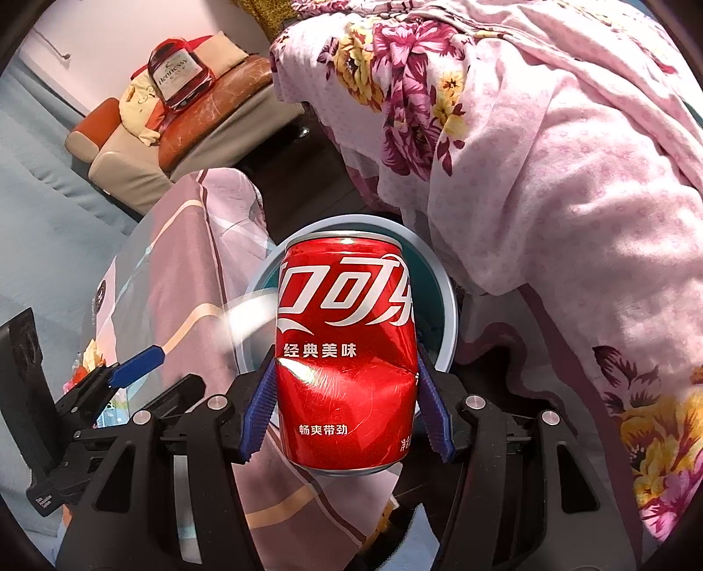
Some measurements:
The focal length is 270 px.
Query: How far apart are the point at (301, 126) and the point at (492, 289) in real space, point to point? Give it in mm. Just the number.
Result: 1275
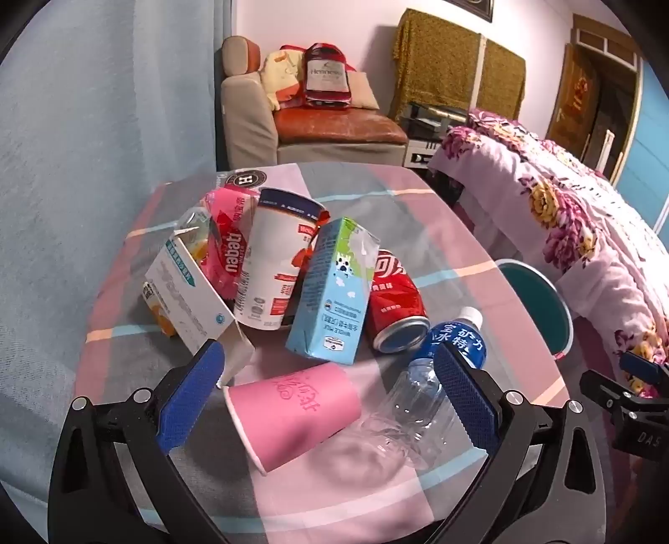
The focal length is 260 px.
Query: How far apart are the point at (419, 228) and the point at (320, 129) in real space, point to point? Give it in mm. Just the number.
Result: 890
